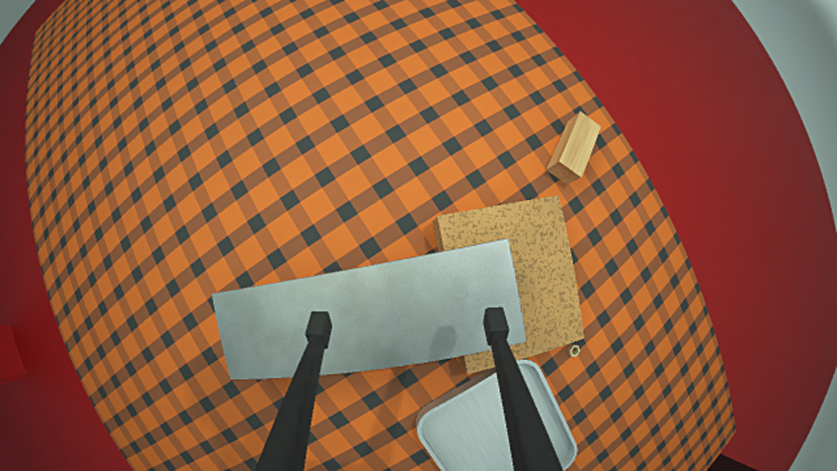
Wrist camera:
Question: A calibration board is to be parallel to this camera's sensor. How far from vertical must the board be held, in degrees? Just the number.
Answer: 82

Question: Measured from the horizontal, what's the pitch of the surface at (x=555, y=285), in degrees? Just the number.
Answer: 0

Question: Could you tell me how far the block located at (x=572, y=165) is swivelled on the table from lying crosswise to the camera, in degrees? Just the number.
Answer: 60

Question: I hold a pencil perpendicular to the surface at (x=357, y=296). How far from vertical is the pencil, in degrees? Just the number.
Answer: 9

